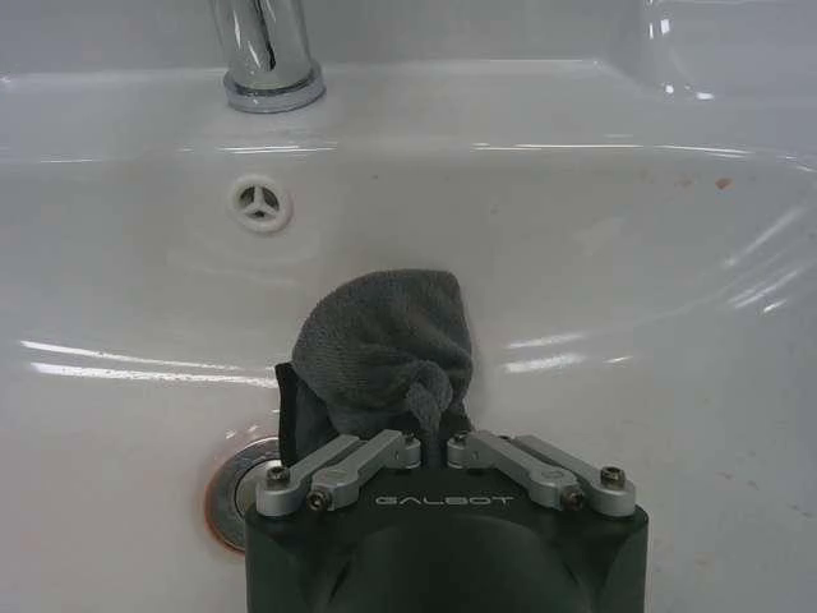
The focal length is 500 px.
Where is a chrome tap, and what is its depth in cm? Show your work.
Location: (273, 73)
Edge pixels: (226, 59), (308, 46)
Span in the image = √((308 − 226)² + (59 − 46)²) = 83 px
Actual span ≈ 4.0 cm
Distance = focal length × actual span / span in the image = 500 × 4.0 / 83 = 24.1 cm
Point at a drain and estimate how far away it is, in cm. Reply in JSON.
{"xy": [231, 491], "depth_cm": 25.8}
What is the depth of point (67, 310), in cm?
27.9
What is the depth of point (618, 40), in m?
0.272
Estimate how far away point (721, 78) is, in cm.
24.9
